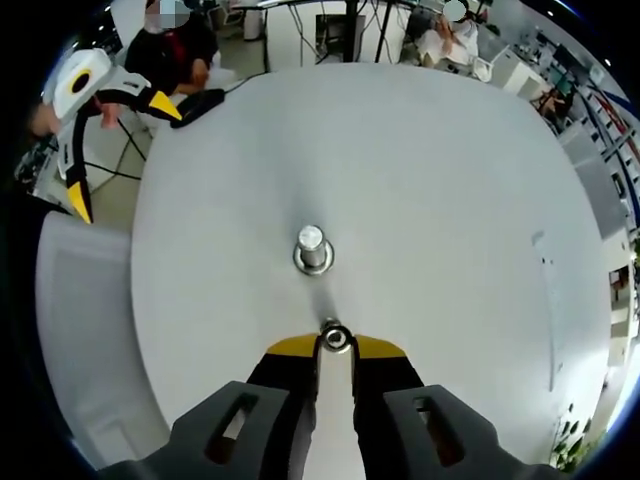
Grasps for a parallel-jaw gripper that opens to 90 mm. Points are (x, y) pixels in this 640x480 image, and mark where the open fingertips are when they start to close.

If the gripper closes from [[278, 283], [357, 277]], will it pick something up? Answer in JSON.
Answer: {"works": false, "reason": "slips"}

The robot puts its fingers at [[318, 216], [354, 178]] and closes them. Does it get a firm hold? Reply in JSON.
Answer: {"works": false, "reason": "misses"}

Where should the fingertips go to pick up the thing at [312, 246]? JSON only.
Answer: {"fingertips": [[291, 274], [334, 228]]}

